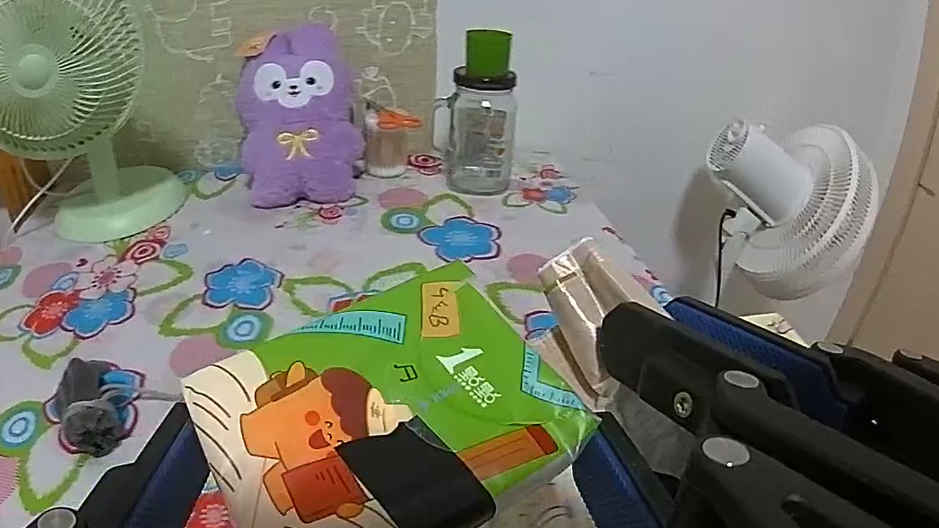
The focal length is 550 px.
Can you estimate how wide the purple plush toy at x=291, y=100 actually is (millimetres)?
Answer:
125 mm
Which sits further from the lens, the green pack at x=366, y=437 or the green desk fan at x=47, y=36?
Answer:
the green desk fan
